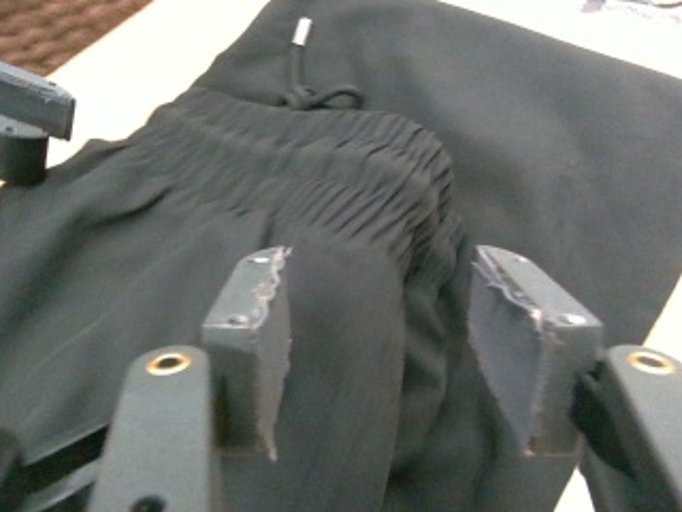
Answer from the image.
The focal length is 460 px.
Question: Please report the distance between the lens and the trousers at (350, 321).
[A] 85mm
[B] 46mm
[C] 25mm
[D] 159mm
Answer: [D] 159mm

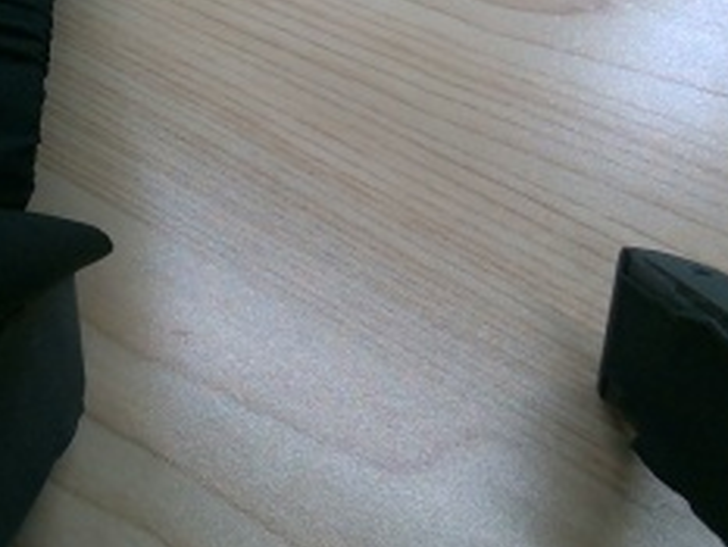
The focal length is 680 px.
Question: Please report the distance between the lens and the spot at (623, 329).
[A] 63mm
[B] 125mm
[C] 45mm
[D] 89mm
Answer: [D] 89mm

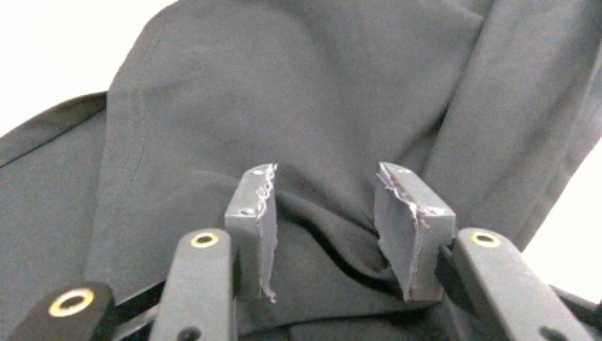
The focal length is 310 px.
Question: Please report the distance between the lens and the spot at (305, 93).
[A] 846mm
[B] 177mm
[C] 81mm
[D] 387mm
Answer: [B] 177mm

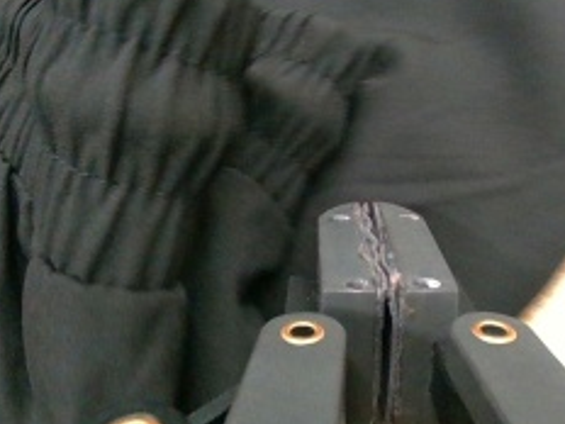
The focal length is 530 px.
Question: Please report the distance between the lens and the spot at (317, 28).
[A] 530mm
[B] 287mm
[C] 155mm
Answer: [C] 155mm

